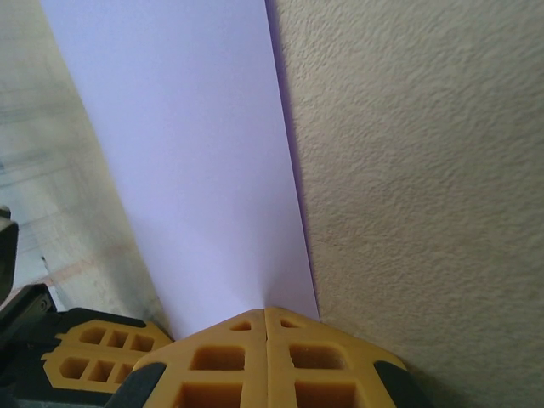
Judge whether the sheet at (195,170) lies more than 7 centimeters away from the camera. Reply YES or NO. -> YES
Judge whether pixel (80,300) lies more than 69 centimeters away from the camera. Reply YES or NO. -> NO
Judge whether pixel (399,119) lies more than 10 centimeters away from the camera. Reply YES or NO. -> NO
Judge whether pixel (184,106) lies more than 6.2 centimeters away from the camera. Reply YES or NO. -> YES
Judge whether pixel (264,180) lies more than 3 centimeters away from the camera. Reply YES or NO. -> YES
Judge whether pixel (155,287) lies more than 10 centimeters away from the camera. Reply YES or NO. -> YES
